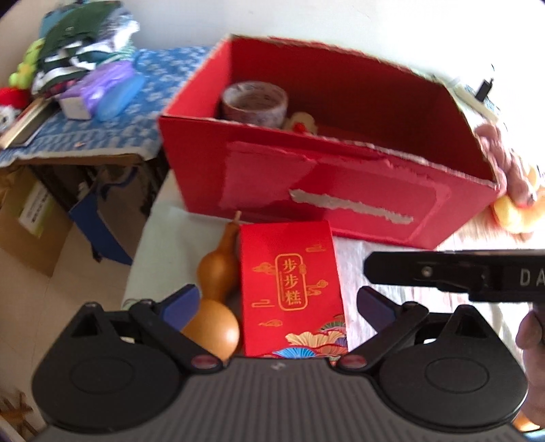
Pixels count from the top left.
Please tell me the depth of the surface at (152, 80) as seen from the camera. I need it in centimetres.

42.3 centimetres

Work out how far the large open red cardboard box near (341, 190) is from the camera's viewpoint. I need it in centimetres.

19.6 centimetres

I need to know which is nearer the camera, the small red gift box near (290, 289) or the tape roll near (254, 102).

the small red gift box

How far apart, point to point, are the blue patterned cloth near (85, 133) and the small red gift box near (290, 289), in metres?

0.448 metres

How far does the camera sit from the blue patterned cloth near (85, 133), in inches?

13.2 inches

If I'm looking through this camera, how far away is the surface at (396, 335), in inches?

2.7 inches

